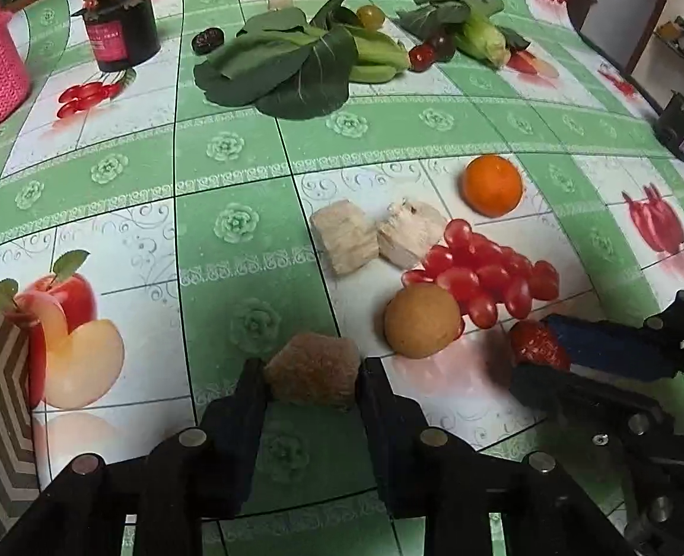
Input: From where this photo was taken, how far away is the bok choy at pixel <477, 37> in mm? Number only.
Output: 241
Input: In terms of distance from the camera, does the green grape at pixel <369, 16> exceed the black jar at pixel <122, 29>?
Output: yes
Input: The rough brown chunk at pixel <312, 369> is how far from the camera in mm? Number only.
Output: 109
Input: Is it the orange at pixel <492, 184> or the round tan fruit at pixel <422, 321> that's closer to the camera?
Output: round tan fruit
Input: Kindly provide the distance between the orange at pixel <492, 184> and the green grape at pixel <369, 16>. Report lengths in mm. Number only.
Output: 211
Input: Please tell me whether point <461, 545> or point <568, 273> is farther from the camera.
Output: point <568, 273>
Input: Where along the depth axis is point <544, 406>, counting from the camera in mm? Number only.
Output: 104
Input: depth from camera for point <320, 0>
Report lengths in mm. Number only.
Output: 299
